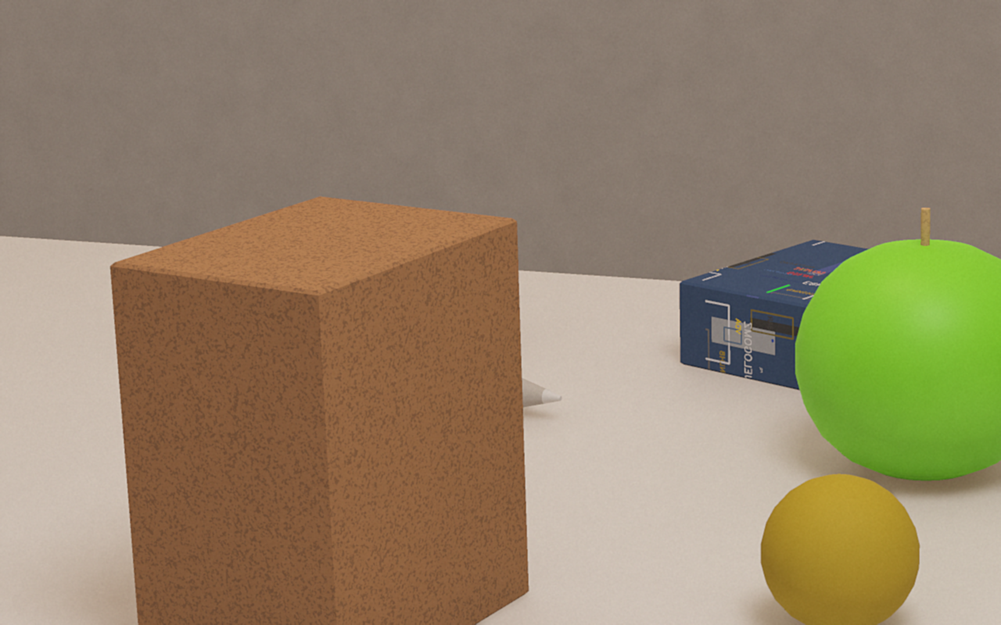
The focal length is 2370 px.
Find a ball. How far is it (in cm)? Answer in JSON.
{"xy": [840, 551], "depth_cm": 53.7}
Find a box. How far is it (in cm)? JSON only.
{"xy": [325, 419], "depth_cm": 50.8}
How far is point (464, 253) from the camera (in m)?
0.545
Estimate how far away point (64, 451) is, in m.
0.708
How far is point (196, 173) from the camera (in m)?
4.282
